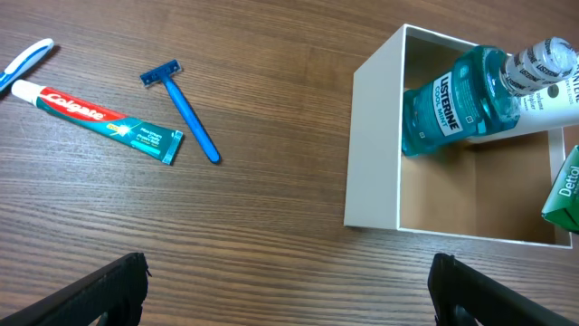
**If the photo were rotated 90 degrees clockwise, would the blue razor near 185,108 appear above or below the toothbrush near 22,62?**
below

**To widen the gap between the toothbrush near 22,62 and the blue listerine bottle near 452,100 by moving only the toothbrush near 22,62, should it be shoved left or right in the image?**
left

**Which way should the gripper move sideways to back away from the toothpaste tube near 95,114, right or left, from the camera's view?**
right

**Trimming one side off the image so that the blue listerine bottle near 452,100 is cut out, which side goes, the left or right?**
right

